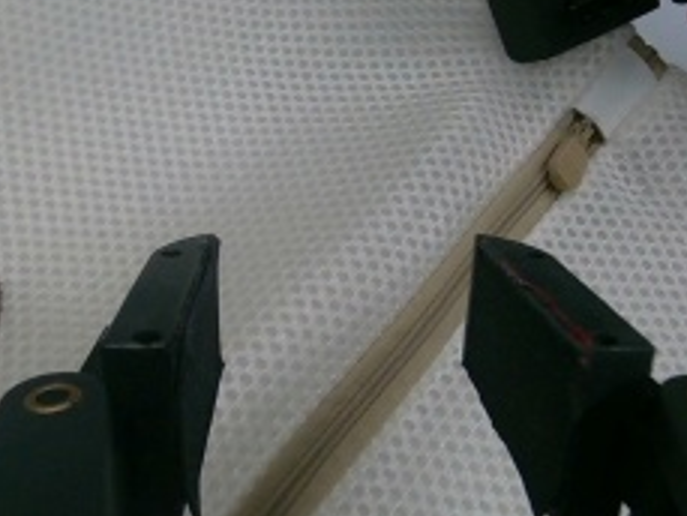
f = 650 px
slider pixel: column 568, row 163
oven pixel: Not in frame.
